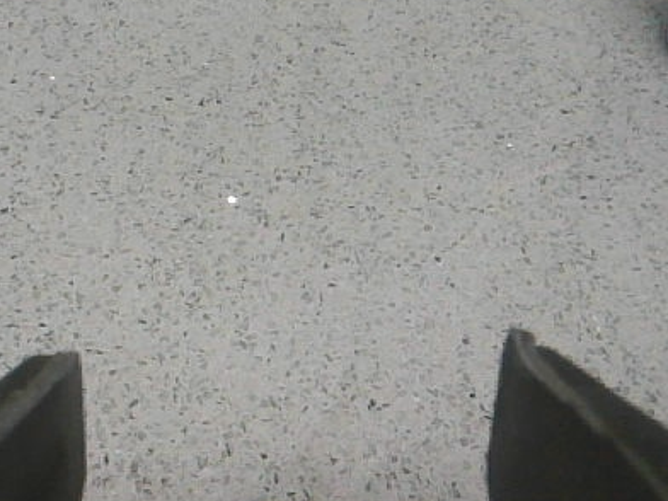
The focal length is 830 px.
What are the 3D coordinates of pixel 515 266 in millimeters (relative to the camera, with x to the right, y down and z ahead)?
(66, 6, 311)

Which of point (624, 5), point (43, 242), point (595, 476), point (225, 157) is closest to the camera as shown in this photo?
point (595, 476)

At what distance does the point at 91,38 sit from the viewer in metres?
0.36

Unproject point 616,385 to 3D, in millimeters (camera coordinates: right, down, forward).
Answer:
(94, 45, 289)

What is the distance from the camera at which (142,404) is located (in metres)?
0.27

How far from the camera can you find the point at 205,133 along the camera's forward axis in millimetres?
333

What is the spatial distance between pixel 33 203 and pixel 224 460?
12.3 centimetres

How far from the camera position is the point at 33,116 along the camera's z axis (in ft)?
1.08

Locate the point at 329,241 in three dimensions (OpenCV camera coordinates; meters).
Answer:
(-0.002, -0.004, 0.310)

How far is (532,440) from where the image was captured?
106mm

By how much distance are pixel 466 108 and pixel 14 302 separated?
19.4 centimetres

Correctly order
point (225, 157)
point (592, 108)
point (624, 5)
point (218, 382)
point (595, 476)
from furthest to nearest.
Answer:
point (624, 5), point (592, 108), point (225, 157), point (218, 382), point (595, 476)

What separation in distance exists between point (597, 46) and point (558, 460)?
1.021 ft

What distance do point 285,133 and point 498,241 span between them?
9.4 cm

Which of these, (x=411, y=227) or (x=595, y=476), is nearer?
(x=595, y=476)

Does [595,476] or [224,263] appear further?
[224,263]

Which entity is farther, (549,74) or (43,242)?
(549,74)

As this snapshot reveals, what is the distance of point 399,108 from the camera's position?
34.7 cm

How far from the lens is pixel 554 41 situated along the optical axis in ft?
1.23

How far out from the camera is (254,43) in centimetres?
36.0

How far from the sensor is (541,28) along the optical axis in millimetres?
378

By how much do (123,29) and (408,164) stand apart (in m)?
0.14

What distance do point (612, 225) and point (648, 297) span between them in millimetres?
31
